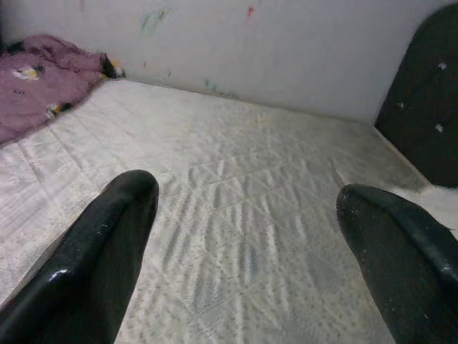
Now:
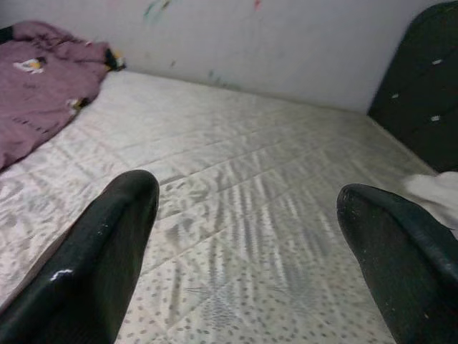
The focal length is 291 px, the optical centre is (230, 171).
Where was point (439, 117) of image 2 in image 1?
[441, 128]
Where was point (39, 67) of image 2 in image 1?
[36, 75]
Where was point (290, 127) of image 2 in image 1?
[276, 136]
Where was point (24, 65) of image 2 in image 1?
[23, 74]
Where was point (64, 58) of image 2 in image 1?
[65, 68]
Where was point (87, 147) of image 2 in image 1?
[50, 149]
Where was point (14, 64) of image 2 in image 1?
[14, 73]
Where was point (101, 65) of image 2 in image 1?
[98, 74]
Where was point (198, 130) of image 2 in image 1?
[171, 136]
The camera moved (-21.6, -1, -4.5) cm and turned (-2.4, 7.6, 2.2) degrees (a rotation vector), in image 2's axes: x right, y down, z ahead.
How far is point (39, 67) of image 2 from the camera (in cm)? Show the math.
Match in image 1: (36, 75)
Lens distortion: small
Corrected for the turn = (36, 75) rotated by (2.4, -7.6, -2.2) degrees = (-34, 59)
Shift in x = -34 - 39 = -73 px
Pixels from centre = -34 - 230 = -264 px
Depth = (focal length * move right - pixels from centre * move ahead) / shift = (291 * (-21.6) - (-264) * (-4.5)) / (-73) = (-6285.6 - 1188) / (-73) = -7473.6 / (-73) = 102.4 cm
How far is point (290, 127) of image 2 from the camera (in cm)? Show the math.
Match in image 1: (276, 136)
Lens distortion: small
Corrected for the turn = (276, 136) rotated by (2.4, -7.6, -2.2) degrees = (236, 123)
Shift in x = 236 - 290 = -54 px
Pixels from centre = 236 - 230 = 6 px
Depth = (focal length * move right - pixels from centre * move ahead) / shift = (291 * (-21.6) - 6 * (-4.5)) / (-54) = (-6285.6 - (-27)) / (-54) = -6258.6 / (-54) = 115.9 cm
